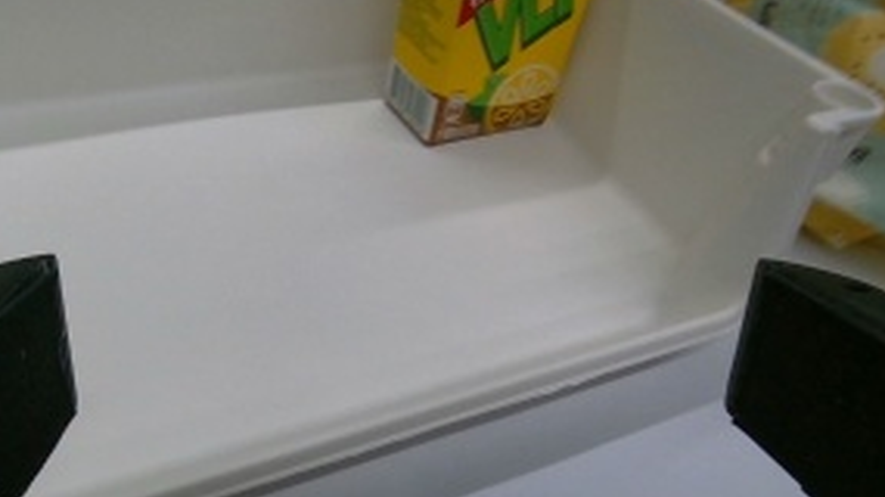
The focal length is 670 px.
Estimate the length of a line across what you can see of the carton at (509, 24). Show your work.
Real size ≈ 7.1 cm
Edge pixels: (403, 6), (574, 35)
Apparent size = √((574 − 403)² + (35 − 6)²) = 173 px
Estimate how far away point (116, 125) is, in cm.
27.4
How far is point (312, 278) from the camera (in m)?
0.227
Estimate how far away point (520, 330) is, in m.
0.220
